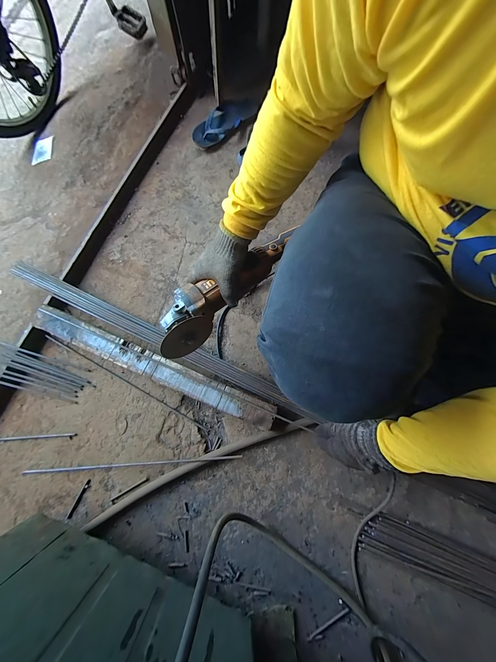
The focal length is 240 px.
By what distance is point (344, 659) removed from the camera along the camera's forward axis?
482 millimetres

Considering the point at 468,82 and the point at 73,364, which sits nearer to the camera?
the point at 468,82

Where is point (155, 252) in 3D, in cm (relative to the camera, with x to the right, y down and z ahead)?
(-25.5, -21.7, 67.1)

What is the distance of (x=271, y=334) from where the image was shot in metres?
0.215

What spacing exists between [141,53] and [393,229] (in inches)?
47.68

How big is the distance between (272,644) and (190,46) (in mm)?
1516

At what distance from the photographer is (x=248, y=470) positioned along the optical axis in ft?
1.830

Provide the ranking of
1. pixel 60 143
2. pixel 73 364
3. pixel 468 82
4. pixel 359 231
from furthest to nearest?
1. pixel 60 143
2. pixel 73 364
3. pixel 359 231
4. pixel 468 82

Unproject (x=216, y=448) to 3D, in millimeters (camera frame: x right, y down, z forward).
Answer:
(-74, 276, 570)

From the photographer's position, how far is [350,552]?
514mm

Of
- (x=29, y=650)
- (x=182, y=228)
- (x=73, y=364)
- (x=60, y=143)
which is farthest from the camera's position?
(x=60, y=143)

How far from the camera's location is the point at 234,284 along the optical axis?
1.378ft

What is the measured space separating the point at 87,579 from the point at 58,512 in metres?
0.212

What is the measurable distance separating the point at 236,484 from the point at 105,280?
0.613 metres

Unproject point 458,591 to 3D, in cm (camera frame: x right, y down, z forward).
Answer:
(41.4, 51.3, 47.7)

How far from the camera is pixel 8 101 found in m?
0.967

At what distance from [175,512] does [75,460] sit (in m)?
0.263

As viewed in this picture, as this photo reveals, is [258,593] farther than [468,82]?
Yes

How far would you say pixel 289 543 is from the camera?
524 mm

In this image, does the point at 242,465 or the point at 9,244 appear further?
the point at 9,244

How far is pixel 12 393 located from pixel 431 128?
2.848 feet

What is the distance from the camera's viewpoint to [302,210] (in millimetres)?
688

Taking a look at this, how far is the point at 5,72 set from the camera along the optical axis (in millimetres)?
680
